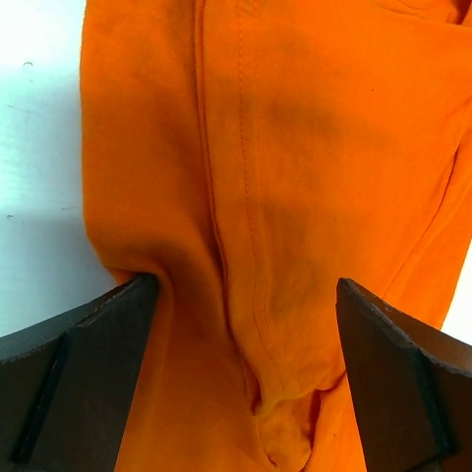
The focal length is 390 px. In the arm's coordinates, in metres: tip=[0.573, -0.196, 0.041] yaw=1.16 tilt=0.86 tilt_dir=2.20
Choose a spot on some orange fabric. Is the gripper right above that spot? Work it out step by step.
Orange fabric: pixel (281, 147)
Spot straight below the gripper: (234, 278)
Error right in the picture ≈ 0.023 m
Error up in the picture ≈ 0.053 m
Picture right, in the arm's axes = (cos(yaw), sin(yaw)) = (cos(1.16), sin(1.16)) = (0.399, 0.917)
Picture up, in the arm's axes = (-sin(yaw), cos(yaw)) = (-0.917, 0.399)
Move = error right * picture right + error up * picture up = 0.023 * (0.399, 0.917) + 0.053 * (-0.917, 0.399) = (-0.039, 0.042) m
Target = tip + move = (0.573, -0.196) + (-0.039, 0.042) = (0.534, -0.154) m
Length of the move = sqrt((-0.039)^2 + 0.042^2) = 0.057 m
Lined up (within 0.02 m)? 0.057 >= 0.02, so no
